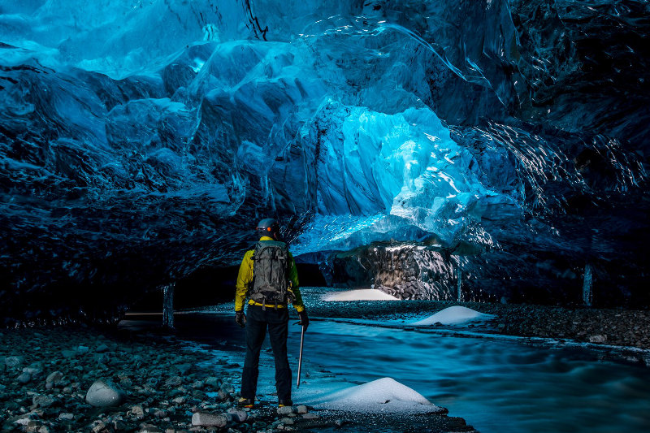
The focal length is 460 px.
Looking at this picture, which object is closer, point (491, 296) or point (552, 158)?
point (552, 158)

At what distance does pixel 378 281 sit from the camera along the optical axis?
26.8 metres

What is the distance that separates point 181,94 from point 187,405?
491cm

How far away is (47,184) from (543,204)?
11.4 m

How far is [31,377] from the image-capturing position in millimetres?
4500

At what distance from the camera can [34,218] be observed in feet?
24.6

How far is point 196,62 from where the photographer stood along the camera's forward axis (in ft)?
22.7

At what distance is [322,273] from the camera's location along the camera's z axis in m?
33.2

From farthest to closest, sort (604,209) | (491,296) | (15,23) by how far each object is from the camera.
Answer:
(491,296) > (604,209) > (15,23)

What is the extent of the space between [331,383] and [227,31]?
16.0 feet

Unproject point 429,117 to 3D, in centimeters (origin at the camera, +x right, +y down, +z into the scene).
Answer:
(334, -317, 1456)

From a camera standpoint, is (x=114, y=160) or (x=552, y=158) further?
(x=552, y=158)

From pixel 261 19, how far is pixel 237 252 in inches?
306

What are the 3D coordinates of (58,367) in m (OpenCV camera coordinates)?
(-2.99, 1.70, 5.11)

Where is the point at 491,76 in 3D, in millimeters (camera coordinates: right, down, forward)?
(2589, -2178, 7098)

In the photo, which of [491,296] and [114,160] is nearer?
[114,160]

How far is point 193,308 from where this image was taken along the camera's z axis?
2523cm

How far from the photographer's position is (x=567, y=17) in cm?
529

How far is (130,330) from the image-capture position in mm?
11797

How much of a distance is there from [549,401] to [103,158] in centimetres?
686

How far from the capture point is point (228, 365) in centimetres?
639

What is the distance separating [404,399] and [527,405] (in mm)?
1480

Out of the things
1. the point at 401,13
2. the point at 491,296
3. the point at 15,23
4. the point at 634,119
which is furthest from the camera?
the point at 491,296
